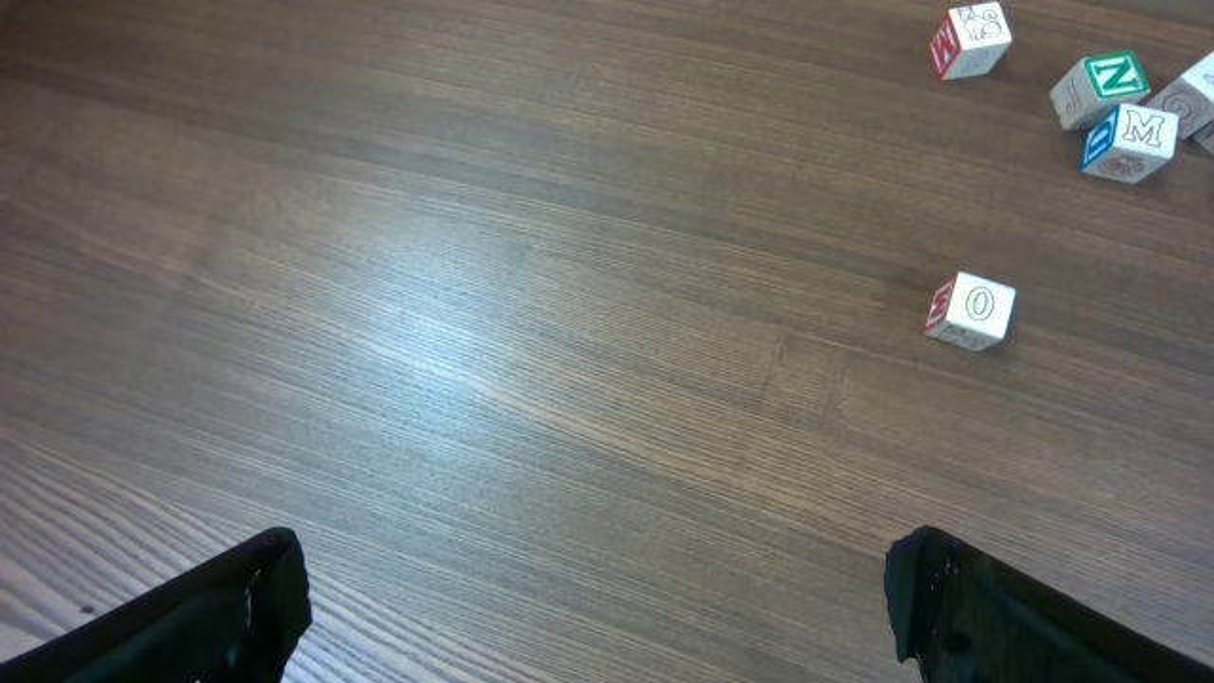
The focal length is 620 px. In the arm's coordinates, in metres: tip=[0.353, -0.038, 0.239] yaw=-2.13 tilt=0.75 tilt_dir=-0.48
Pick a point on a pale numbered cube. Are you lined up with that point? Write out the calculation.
Pale numbered cube: pixel (1131, 139)
Where the gripper would land if it went straight down: (640, 539)
Gap right in the picture: about 0.288 m
Gap up in the picture: about 0.223 m
Picture right, in the arm's axes = (cos(yaw), sin(yaw)) = (cos(-2.13), sin(-2.13)) = (-0.531, -0.848)
Picture up, in the arm's axes = (-sin(yaw), cos(yaw)) = (0.848, -0.531)
Move = gap right * picture right + gap up * picture up = 0.288 * (-0.531, -0.848) + 0.223 * (0.848, -0.531) = (0.036, -0.363) m
New position = tip + move = (0.353, -0.038) + (0.036, -0.363) = (0.389, -0.401) m
Distance to move = sqrt(0.036^2 + (-0.363)^2) = 0.365 m
Lined up (within 0.02 m)? 0.365 >= 0.02, so no
